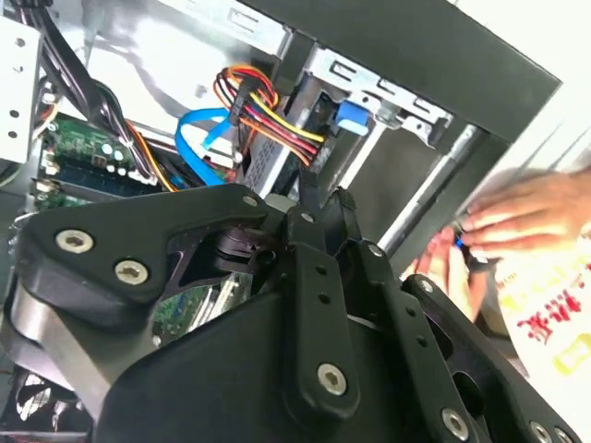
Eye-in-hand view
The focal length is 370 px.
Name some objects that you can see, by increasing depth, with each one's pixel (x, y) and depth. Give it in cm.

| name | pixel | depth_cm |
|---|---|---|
| blue flat cable | [201, 169] | 17.3 |
| multicolored wire bundle | [259, 114] | 18.3 |
| multicolored wire bundle | [155, 167] | 27.4 |
| green circuit board | [71, 137] | 30.3 |
| green circuit board | [56, 198] | 33.1 |
| green circuit board | [174, 317] | 43.8 |

